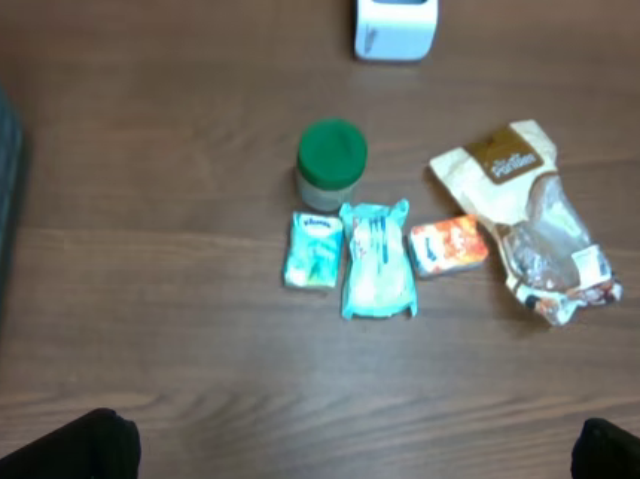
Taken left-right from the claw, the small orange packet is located four inches to the right.
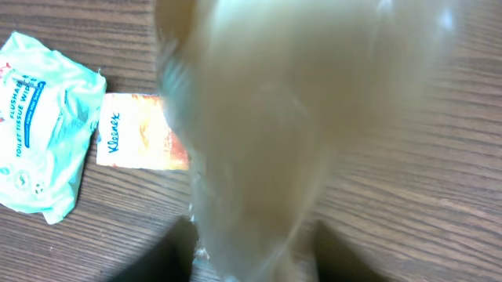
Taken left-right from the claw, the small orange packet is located three inches to the left.
